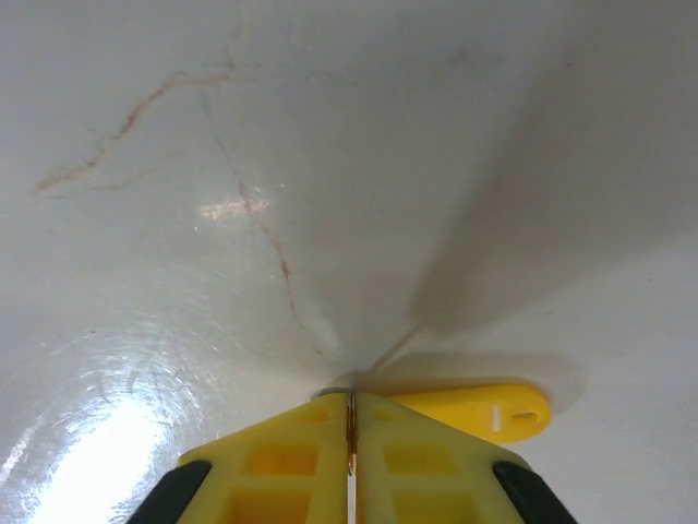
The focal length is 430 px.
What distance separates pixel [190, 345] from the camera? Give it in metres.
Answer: about 0.096 m
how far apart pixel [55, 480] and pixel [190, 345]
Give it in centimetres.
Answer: about 10.7 cm
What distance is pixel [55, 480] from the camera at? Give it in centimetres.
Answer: about 15.2 cm
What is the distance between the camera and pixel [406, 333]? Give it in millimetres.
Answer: about 86 mm
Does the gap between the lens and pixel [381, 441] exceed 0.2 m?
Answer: nope
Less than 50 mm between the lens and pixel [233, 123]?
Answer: nope
